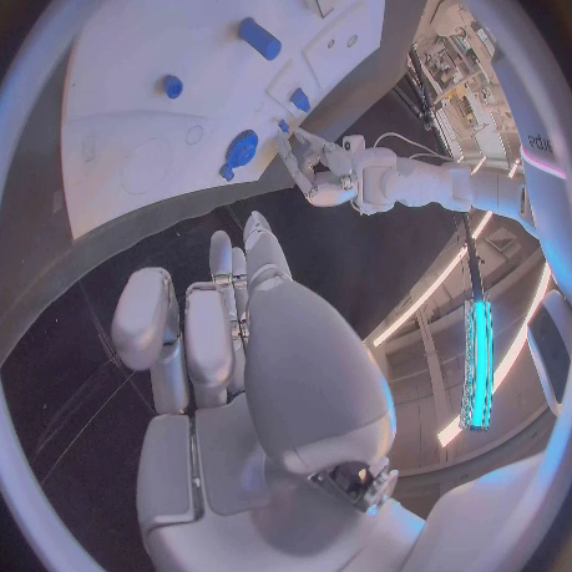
sensor-to-point at (410,389) distance (mm): 1920
sensor-to-point at (404,252) distance (mm): 898
sensor-to-point at (258,121) distance (mm): 220
sensor-to-point at (327,218) distance (mm): 896
sensor-to-point at (310,101) distance (mm): 252
sensor-to-point at (424,368) distance (mm): 1879
the point at (177,132) depth (from camera) (mm): 133
measured distance the point at (258,121) to the point at (410,389) (mm): 2923
